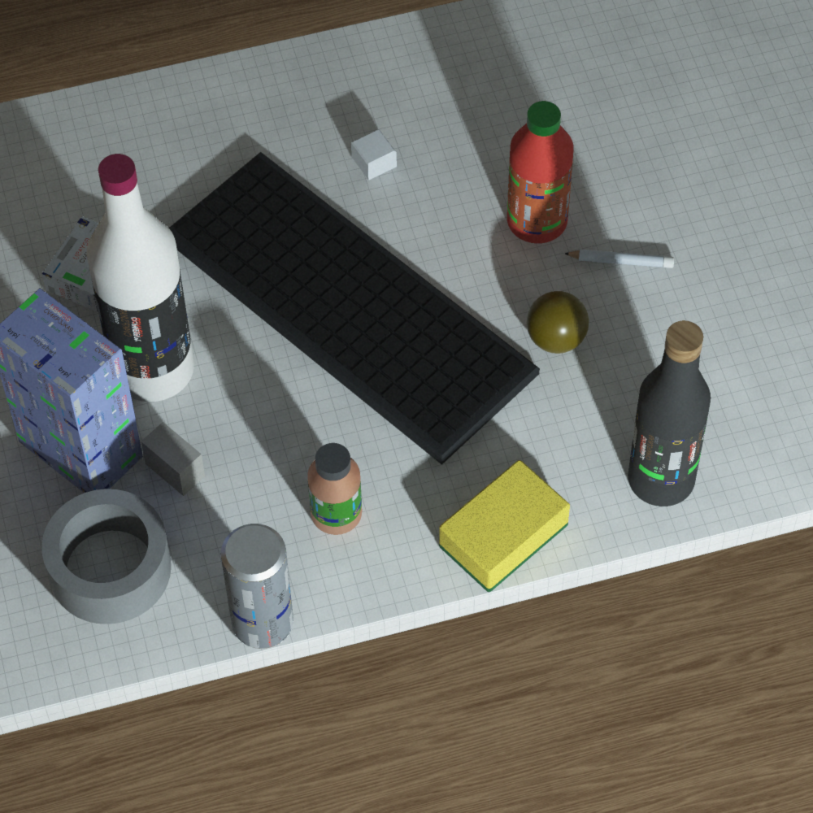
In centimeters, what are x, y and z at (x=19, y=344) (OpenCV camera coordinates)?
(-32.2, -5.2, 204.2)

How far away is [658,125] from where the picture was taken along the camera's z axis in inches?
93.70

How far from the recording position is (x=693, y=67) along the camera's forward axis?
7.928 ft

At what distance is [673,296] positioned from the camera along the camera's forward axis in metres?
2.278

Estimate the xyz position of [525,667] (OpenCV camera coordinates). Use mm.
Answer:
(148, 324, 3045)

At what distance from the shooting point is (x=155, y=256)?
205.8 centimetres

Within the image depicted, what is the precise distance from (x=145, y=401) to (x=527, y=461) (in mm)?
350

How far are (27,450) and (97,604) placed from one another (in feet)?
0.633

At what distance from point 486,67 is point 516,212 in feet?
0.677

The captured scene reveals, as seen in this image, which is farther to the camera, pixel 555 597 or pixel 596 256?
pixel 555 597

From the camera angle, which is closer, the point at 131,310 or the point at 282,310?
the point at 131,310

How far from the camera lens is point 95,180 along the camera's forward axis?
2352mm

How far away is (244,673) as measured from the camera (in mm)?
3044

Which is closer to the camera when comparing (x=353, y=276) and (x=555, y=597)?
(x=353, y=276)

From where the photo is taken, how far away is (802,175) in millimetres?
2348

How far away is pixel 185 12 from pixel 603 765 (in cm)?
130.9

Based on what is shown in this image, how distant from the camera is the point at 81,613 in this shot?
2.099m
